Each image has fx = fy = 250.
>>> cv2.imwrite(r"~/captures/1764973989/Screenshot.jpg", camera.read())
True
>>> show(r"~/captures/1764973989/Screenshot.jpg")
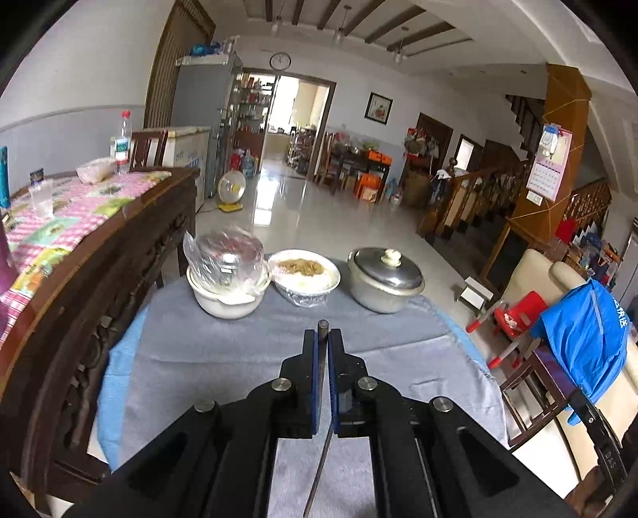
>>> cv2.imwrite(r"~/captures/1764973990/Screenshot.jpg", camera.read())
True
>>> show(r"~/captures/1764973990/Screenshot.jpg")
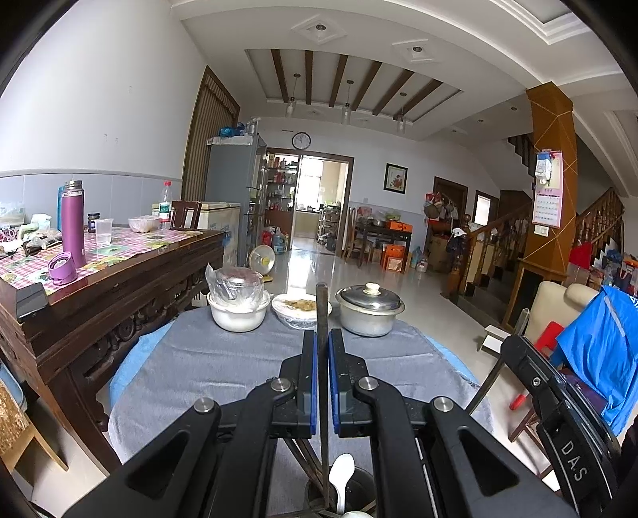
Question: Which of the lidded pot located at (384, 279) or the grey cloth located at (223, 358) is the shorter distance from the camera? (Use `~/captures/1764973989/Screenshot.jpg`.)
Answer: The grey cloth is nearer the lens.

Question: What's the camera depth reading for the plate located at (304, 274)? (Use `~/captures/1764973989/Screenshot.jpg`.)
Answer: Looks like 0.67 m.

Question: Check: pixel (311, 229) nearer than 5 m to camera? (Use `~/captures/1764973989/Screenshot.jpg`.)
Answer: yes

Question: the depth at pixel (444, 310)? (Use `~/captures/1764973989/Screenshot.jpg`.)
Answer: It's roughly 1.82 m from the lens.

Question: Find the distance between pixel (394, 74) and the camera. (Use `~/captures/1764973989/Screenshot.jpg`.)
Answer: 3.42 m or so.

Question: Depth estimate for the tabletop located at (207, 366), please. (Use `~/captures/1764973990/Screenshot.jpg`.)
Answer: Approximately 0.48 m.

